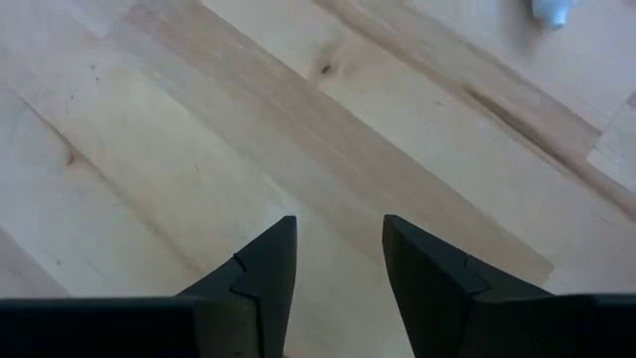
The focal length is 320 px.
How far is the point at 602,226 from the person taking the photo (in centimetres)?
12.7

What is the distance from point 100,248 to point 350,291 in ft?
0.349

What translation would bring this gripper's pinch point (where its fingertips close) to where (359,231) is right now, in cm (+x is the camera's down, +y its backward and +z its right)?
(0.3, -2.3, 0.7)

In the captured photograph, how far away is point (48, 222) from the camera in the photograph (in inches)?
5.46

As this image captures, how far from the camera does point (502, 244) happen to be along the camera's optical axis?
0.420ft

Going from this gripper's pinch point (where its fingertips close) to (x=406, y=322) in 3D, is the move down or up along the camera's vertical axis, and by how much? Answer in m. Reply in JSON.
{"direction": "down", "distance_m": 0.020}

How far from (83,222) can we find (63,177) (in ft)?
0.075

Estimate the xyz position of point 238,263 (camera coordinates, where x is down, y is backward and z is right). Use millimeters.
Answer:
(19, -72, -17)

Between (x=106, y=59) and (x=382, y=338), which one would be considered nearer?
(x=382, y=338)

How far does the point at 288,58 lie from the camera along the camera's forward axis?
145 mm

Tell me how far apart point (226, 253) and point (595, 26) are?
187 mm

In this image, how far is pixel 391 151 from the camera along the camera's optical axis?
0.136m

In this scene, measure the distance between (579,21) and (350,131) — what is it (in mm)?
112

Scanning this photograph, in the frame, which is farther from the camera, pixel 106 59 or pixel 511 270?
pixel 106 59

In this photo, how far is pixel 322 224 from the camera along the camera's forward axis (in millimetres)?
133

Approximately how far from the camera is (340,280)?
0.129m

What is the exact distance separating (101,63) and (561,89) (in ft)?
0.674

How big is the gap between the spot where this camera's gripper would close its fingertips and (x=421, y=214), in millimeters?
40

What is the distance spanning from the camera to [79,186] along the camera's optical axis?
5.53 inches

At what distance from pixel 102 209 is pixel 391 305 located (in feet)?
0.418

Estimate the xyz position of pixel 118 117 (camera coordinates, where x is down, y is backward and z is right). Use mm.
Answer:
(-27, -144, -89)

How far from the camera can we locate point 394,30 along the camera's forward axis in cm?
14.4

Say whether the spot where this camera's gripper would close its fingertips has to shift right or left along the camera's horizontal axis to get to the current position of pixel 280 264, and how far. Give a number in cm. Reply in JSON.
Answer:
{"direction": "left", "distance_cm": 1.9}

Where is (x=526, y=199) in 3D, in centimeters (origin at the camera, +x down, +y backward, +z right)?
(0.8, -13.0, 8.5)
